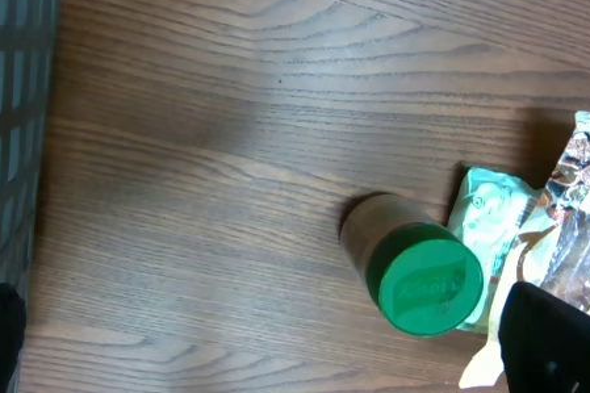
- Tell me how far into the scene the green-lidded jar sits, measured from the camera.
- I'd estimate 253 mm.
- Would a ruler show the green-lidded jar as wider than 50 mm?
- yes
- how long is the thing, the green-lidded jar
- Around 101 mm, longest side.
